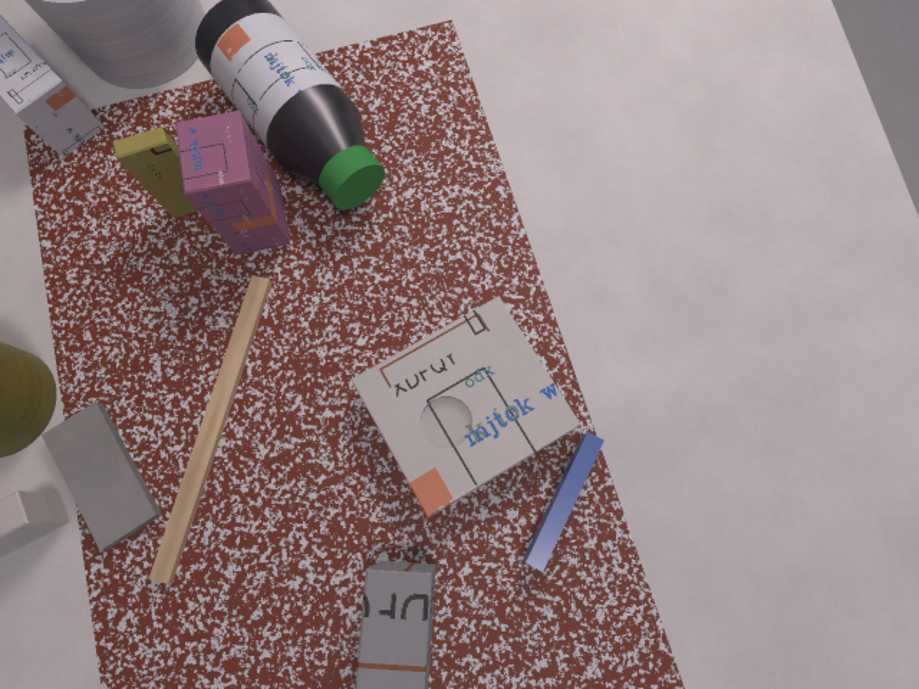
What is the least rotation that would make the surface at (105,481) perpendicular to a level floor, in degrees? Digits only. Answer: 90
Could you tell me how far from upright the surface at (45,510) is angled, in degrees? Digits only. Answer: 0
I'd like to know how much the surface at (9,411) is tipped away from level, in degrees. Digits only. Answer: 89
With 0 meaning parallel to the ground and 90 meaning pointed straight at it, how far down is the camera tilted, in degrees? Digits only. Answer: 75
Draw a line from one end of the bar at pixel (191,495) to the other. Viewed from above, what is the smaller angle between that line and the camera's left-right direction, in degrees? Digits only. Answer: 77
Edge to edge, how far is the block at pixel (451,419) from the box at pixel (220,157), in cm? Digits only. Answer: 8.4
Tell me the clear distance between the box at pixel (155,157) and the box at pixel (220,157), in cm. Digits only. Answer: 0.7
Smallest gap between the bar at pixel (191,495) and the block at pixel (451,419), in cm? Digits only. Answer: 5.8
